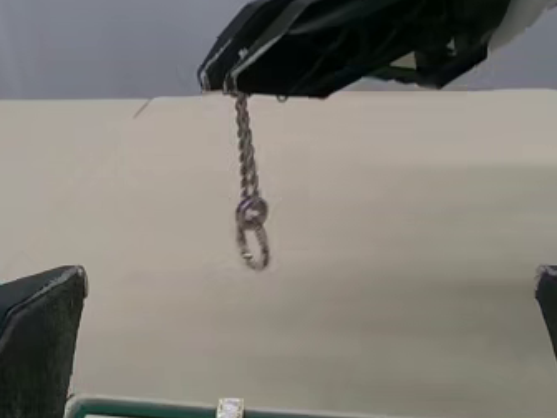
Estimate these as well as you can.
What's the range from the camera to the spot at pixel x=2, y=315? Give it in centimeters.
7.4
What margin of depth does the spot at pixel x=159, y=100 have over the spot at pixel x=53, y=398? Give it in centimeters.
53.2
Estimate the real-world distance between the spot at pixel x=471, y=9 and the spot at pixel x=53, y=398. Give it in centimeters.
16.2
